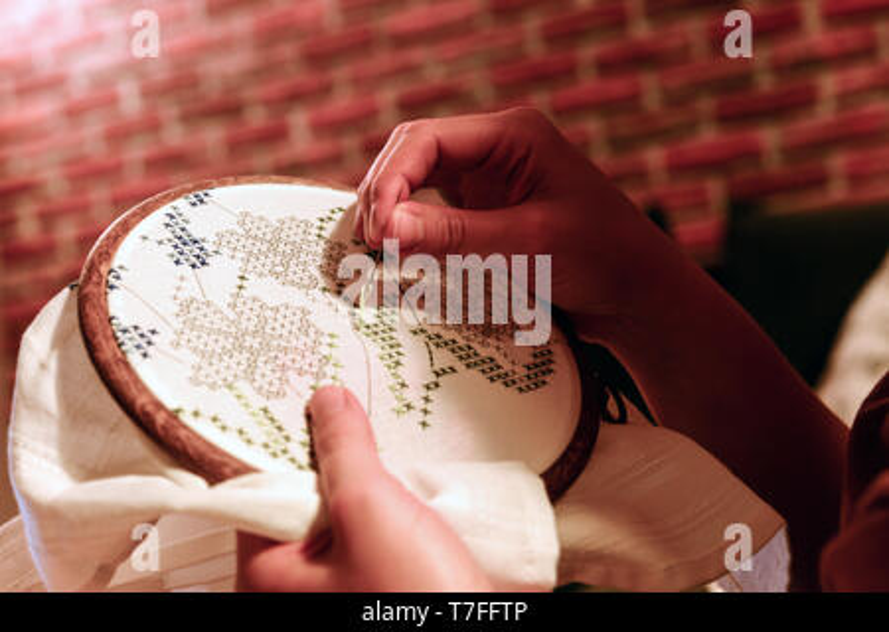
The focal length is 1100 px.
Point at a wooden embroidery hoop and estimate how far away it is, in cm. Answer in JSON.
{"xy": [188, 437], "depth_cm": 49.1}
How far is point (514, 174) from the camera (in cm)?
65.9
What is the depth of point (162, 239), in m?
0.561
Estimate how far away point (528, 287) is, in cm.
62.8
